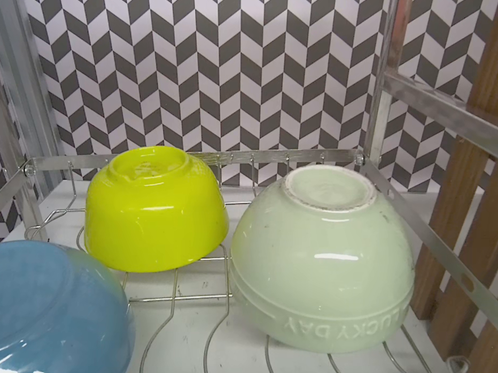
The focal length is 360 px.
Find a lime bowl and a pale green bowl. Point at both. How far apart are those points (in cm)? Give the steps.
Lime bowl: at (156, 223), depth ~ 25.5 cm
Pale green bowl: at (320, 252), depth ~ 19.2 cm
Gap across the image ~ 9.9 cm
Depth gap = 25.5 - 19.2 = 6.3 cm
Straight-line distance = sqrt(gap across the image**2 + depth gap**2) = sqrt(9.9**2 + 6.3**2) = 11.7 cm
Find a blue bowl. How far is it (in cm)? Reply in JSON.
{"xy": [7, 339], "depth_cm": 15.8}
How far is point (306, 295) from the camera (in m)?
0.193
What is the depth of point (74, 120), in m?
0.464
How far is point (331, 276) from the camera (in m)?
0.190
